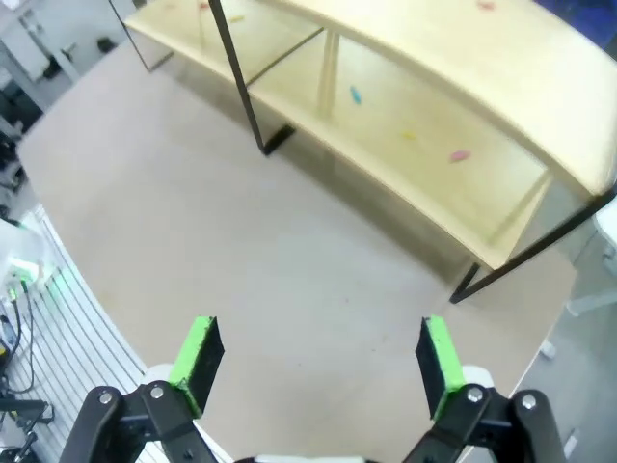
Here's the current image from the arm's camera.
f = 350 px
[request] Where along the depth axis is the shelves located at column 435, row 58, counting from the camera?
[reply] 21.7 centimeters.
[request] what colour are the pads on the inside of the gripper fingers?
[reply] they're bright green.
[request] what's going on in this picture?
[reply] a two-fingered gripper is held over a beige table with a light wooden shelf unit on dark metal legs, in what looks like a cluttered workspace.
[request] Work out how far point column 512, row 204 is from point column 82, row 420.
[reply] 42.8 centimeters.
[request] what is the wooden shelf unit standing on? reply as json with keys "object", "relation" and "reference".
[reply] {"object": "wooden shelf unit", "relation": "on", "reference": "beige table"}
